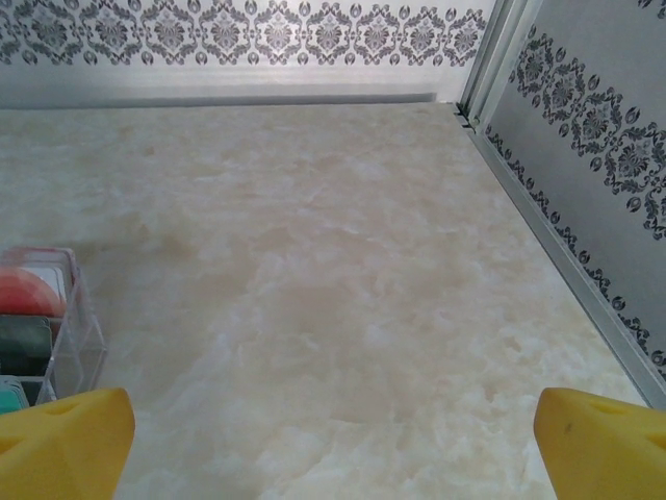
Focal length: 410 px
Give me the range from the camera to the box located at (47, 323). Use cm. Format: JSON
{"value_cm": 22.8}

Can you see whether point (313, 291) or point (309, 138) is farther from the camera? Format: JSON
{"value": "point (309, 138)"}

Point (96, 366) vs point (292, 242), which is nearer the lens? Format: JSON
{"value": "point (96, 366)"}

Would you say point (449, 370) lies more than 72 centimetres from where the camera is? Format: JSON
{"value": false}

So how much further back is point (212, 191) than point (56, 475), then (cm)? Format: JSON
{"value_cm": 32.5}

